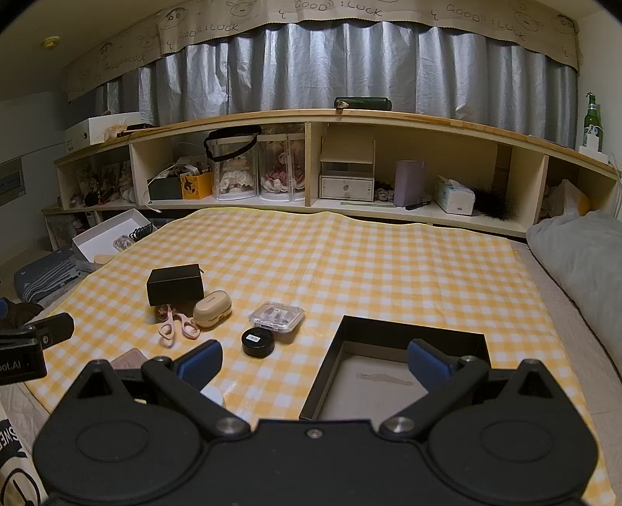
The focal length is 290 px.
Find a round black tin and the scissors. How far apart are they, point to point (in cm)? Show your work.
Round black tin: at (257, 342), depth ≈ 40.3 cm
Scissors: at (171, 318), depth ≈ 43.3 cm
Gap across the image ≈ 15.8 cm
Depth gap = 43.3 - 40.3 = 3.0 cm
Straight-line distance = √(gap across the image² + depth gap²) = √(15.8² + 3.0²) = 16.1 cm
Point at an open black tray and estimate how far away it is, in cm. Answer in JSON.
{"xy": [411, 331], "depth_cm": 36.4}
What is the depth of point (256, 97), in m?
0.981
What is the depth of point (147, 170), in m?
0.955
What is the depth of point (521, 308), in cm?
46.0
